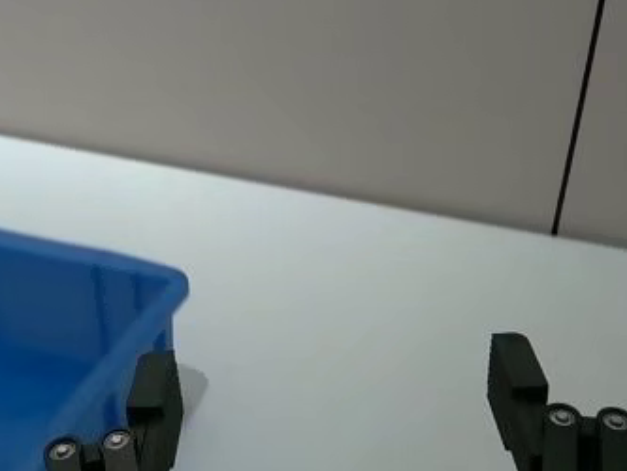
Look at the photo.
> Less than 110 centimetres from the camera: is that where the surface at (618, 112) is? Reply YES or NO.
YES
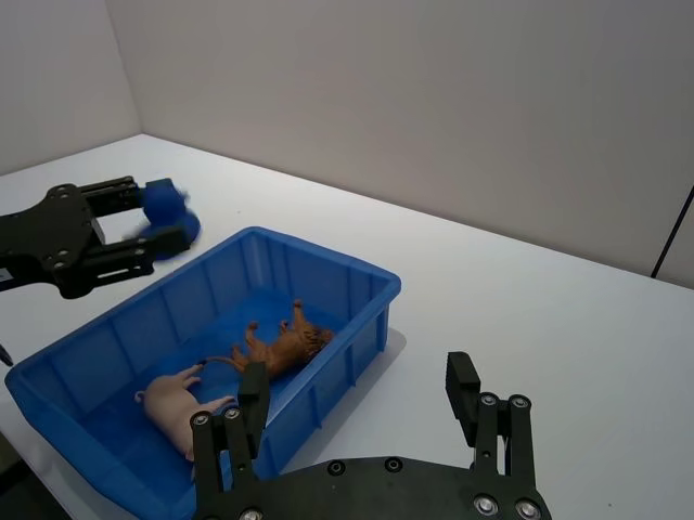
> Less than 90 centimetres from the camera: is that where the surface at (564, 124) is? Reply YES or NO.
YES
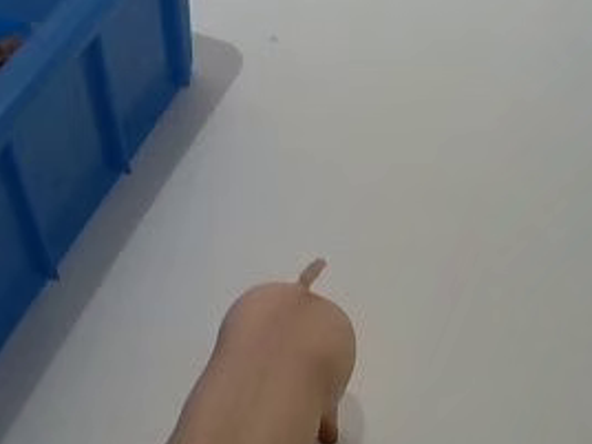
> Less than 9.8 centimetres from the camera: is that where the surface at (20, 321) is? Reply YES or NO.
NO
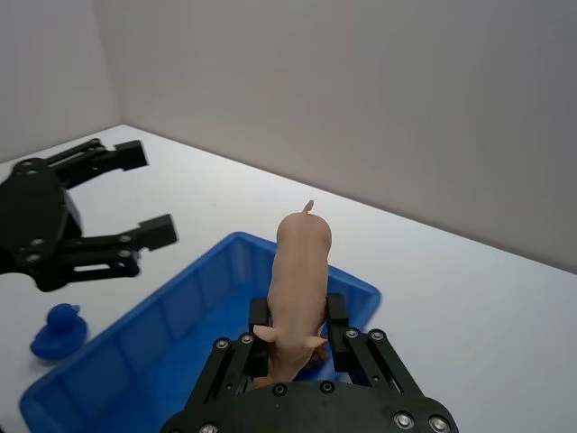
> Less than 13 centimetres from the camera: is that where the surface at (476, 376) is? Reply YES or NO.
NO
